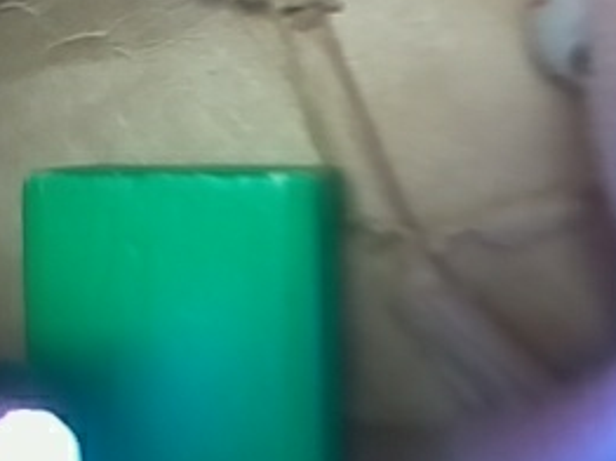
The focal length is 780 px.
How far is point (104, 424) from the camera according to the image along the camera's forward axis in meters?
0.080

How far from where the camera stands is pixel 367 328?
9.1 centimetres

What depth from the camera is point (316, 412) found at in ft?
0.252

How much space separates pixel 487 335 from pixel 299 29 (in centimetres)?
4.2

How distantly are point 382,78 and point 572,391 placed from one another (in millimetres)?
41

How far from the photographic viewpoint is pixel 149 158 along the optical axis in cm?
9.5

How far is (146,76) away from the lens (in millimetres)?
95

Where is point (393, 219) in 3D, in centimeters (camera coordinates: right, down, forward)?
(1.0, -0.1, 9.0)

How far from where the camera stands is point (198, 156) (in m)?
0.094

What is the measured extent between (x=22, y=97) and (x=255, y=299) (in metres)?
0.044

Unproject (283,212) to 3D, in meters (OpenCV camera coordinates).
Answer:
(-0.002, -0.002, 0.075)

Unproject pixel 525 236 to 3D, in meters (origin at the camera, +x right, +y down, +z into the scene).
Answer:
(0.024, 0.001, 0.087)

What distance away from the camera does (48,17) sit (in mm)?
96

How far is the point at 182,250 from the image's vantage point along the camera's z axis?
0.077m

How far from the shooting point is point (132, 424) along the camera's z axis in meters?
0.079

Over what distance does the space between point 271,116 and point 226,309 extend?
26mm

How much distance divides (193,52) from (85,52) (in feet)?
0.046
